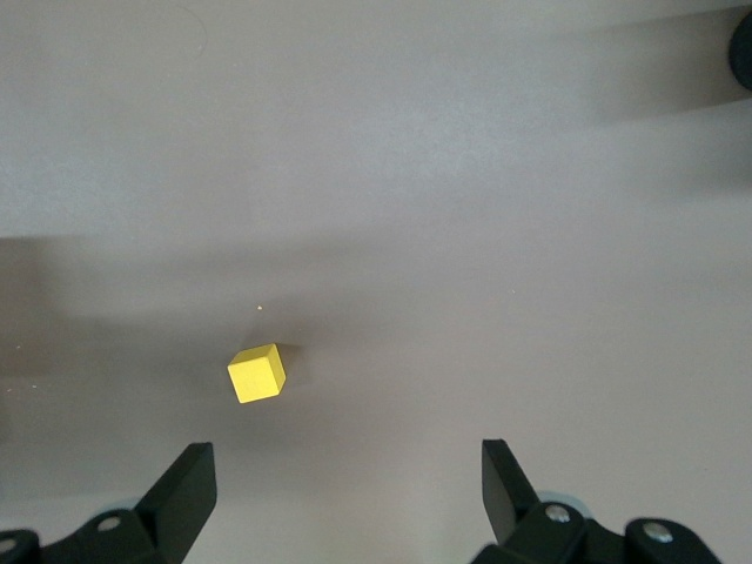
please estimate depth for the yellow block
Looks like 51.7 centimeters.

Ignore everything else; how wide is the yellow block?
5.8 centimeters or so.

